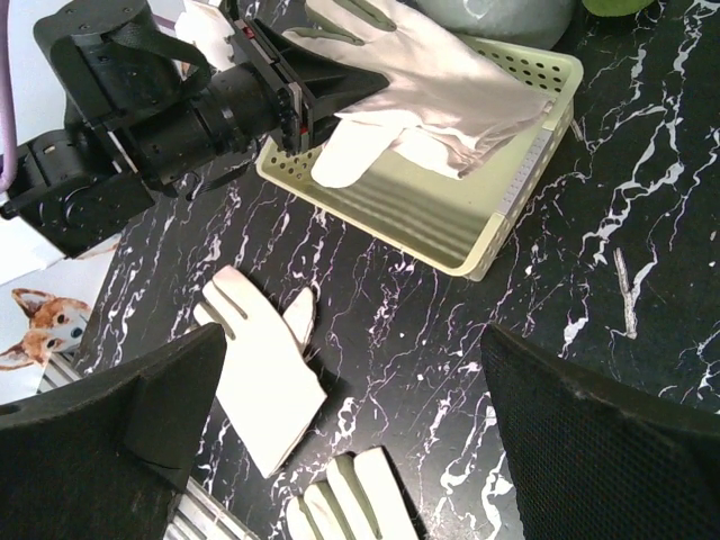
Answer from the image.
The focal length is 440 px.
[INFO] pixel (196, 225) ↔ the basket at (512, 214) distance (centimeters): 47.9
[INFO] pixel (268, 433) vs the basket at (512, 214) farther: pixel (268, 433)
[INFO] pixel (449, 368) camera range (centimeters): 44.7
[INFO] which nearer pixel (300, 521) or pixel (691, 336): pixel (691, 336)
[INFO] distance camera to pixel (354, 443) (centimeters): 48.0
[INFO] pixel (196, 225) observed depth (centimeters): 67.7
[INFO] sensor-to-pixel (496, 341) distance (centimeters): 13.4
[INFO] range pixel (354, 443) to pixel (300, 521) (centimeters): 10.3
